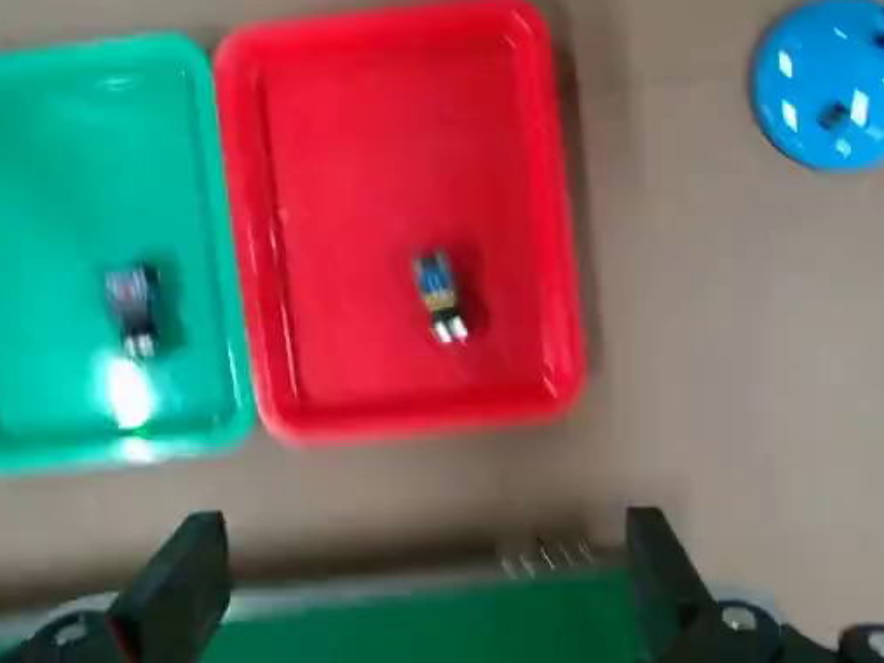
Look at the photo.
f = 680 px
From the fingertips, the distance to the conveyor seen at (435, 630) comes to 41 cm.
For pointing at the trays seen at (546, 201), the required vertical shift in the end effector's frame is up.
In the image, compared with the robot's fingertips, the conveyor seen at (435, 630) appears lower.
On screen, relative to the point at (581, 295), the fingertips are lower.
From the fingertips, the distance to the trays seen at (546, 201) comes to 40 cm.
